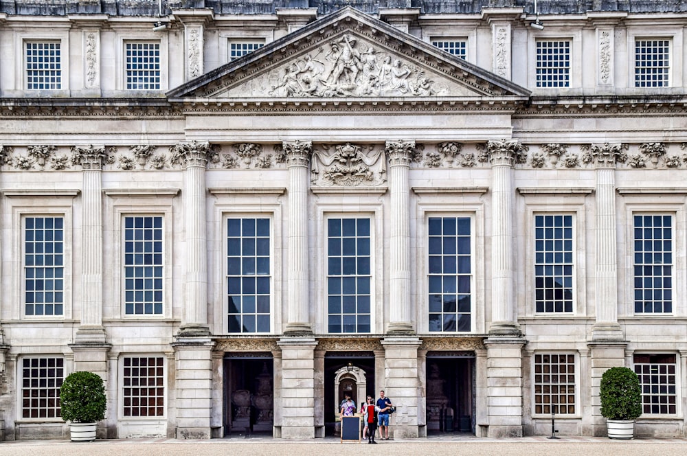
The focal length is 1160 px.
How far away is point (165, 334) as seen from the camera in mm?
44000

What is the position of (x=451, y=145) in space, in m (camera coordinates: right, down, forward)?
(4.07, -3.11, 44.09)

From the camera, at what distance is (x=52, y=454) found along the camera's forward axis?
120 ft

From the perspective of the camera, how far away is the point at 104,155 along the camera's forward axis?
44.5 meters

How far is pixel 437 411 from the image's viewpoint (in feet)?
158

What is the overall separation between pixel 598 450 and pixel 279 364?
12.3 meters

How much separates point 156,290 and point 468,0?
1645cm

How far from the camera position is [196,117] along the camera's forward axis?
44031mm

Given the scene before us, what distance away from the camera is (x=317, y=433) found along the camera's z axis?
141 ft

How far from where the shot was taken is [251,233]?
44.4 meters

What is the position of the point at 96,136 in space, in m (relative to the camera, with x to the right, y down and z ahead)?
(-9.42, -3.50, 44.44)

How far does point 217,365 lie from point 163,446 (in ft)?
15.0

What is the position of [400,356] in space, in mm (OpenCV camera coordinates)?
(2089, 4748, 42938)

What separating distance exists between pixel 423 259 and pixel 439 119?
5.34 meters

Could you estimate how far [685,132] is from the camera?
44438mm

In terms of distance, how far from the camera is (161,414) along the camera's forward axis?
43.9m

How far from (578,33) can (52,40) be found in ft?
67.0

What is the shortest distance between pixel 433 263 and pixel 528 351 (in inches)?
191
